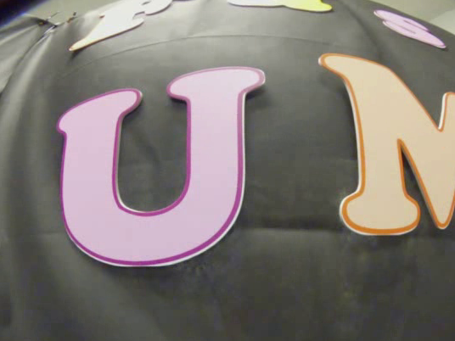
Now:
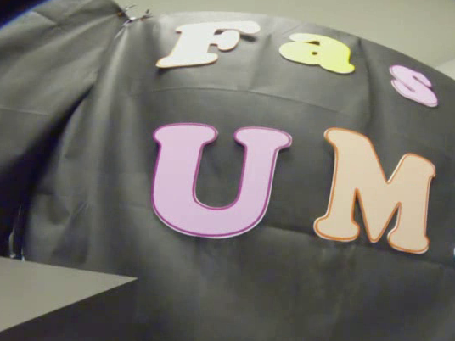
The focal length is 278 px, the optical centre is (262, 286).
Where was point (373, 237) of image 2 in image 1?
[441, 219]
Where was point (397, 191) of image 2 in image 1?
[454, 143]
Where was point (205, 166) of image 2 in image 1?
[130, 147]
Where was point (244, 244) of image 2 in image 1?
[217, 268]
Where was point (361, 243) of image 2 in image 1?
[422, 232]
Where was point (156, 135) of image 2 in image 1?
[61, 123]
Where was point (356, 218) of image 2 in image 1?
[411, 190]
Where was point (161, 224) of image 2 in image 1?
[82, 255]
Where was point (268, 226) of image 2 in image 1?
[255, 228]
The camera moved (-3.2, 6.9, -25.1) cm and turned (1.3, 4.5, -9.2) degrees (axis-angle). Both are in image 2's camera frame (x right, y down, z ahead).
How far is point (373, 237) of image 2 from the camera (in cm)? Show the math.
Same point in image 1: (441, 219)
Lens distortion: too large to triangulate
Depth by eye ≈ 55.1 cm
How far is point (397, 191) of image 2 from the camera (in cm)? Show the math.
Same point in image 1: (454, 143)
Lens distortion: too large to triangulate
Depth by eye ≈ 53.5 cm
